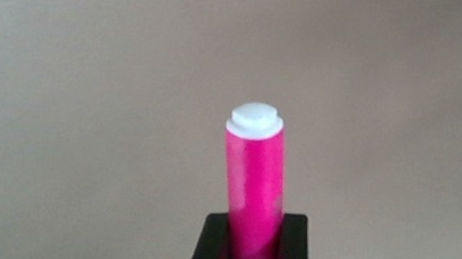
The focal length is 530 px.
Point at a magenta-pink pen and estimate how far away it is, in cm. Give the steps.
Pixel: (255, 128)
Endpoints: (231, 241), (276, 241)
Apparent size = 276 - 231 = 45 px
Real size ~ 1.2 cm
Distance from the camera = focal length * real size / apparent size = 530 * 1.2 / 45 = 14.1 cm
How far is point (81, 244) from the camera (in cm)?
36.4
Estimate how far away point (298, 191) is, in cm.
37.2
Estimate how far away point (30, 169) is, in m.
0.341
